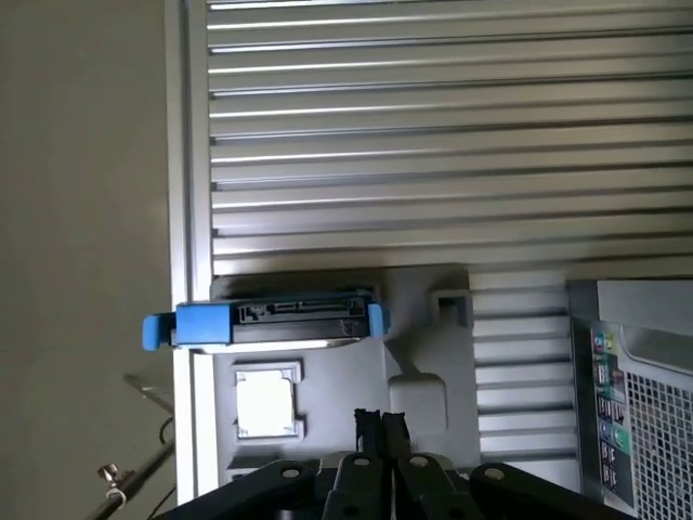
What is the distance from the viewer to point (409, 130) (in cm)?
37.0

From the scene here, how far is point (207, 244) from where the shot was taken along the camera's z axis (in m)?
0.363

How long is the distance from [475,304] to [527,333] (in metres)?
0.050

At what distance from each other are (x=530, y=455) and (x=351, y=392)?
0.161m

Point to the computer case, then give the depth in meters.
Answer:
(638,400), 0.286 meters

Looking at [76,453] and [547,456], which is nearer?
[547,456]

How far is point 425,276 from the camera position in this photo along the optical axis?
0.357m

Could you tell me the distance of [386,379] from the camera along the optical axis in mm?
349

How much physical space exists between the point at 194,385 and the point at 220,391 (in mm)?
24

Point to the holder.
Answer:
(434, 359)

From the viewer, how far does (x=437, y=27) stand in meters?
0.371

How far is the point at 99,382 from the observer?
1.204m

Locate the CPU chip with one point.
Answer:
(265, 402)

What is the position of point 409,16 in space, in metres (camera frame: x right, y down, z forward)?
(0.056, -0.218, 0.372)

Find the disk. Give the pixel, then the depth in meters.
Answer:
(292, 321), 0.207 meters

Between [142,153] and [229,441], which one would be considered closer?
[229,441]

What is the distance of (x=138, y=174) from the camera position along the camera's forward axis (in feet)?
4.062

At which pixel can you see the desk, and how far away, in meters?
[434, 131], 0.370 meters

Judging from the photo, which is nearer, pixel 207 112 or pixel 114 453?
pixel 207 112

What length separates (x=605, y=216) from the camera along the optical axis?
365 mm

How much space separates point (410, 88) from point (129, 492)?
578mm

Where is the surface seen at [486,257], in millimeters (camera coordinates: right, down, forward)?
(121, -7, 364)
